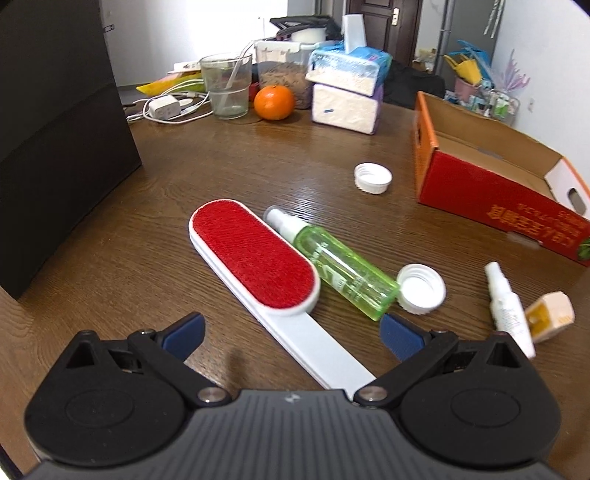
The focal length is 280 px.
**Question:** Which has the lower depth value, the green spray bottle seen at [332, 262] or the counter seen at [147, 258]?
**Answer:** the green spray bottle

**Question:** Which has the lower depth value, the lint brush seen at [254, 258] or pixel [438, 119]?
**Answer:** the lint brush seen at [254, 258]

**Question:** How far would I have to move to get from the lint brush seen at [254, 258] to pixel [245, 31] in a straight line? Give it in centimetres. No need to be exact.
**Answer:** 287 centimetres

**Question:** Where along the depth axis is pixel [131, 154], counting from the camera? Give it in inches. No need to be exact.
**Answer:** 12 inches

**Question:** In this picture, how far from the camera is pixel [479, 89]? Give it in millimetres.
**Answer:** 1487 millimetres

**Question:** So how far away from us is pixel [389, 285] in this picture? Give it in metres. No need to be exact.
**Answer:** 0.18 metres

